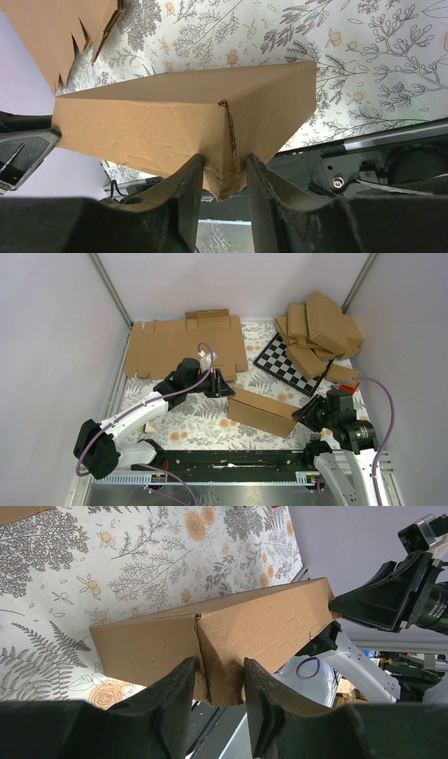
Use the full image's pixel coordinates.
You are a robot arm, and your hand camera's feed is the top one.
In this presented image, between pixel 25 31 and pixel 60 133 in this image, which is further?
pixel 25 31

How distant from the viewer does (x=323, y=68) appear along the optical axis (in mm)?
259

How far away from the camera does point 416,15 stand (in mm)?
200

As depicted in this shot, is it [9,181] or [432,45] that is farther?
[9,181]

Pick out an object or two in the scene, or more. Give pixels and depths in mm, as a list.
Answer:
- box [169, 118]: 158 mm

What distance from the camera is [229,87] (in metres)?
0.166

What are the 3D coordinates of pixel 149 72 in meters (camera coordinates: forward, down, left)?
(0.436, -0.110, 0.147)

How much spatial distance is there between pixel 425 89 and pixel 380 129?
5.5cm

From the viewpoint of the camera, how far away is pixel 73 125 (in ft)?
0.813

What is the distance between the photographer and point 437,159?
0.201 m

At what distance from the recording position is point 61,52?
23.08 inches

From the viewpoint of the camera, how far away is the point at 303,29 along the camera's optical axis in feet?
0.836

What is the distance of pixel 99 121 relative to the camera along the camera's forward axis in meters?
0.215

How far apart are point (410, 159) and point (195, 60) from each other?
300 millimetres

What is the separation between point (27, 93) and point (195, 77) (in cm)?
77.4

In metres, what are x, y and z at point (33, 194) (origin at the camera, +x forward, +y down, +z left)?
(0.694, 0.201, 0.594)

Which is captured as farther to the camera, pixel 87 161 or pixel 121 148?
pixel 87 161

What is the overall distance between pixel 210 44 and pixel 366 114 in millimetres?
223
